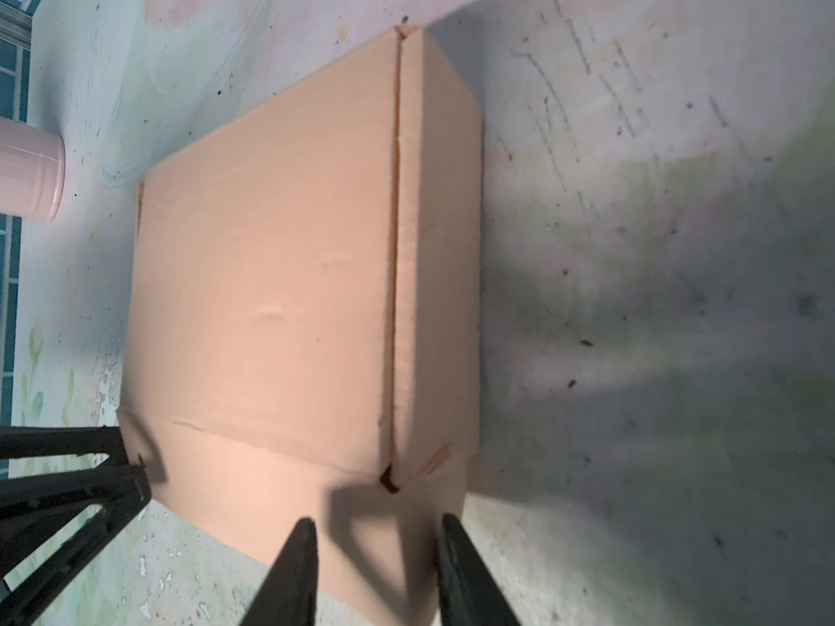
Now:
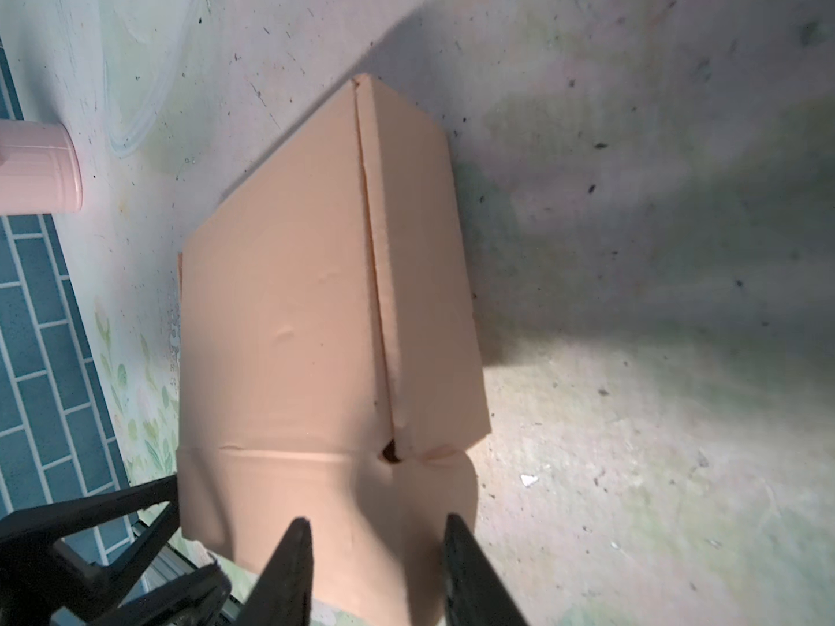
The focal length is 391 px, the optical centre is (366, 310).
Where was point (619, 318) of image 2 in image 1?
[584, 535]
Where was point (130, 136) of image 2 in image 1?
[122, 170]
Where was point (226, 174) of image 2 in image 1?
hidden
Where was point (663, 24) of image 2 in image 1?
[661, 247]
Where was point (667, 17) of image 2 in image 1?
[666, 241]
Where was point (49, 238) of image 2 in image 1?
[11, 237]
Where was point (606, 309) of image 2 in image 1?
[570, 519]
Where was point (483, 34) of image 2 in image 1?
[485, 196]
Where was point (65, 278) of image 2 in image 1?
[13, 281]
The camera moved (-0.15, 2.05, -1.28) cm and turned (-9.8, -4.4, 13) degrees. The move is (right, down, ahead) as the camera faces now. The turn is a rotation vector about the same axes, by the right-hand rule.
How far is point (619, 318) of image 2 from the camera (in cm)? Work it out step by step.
In image 1: (584, 535)
Lens distortion: small, but non-square pixels can throw off triangulation
Estimated depth ≈ 11.9 cm
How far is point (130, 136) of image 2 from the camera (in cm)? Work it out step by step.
In image 1: (122, 170)
Lens distortion: small, but non-square pixels can throw off triangulation
Estimated depth ≈ 33.1 cm
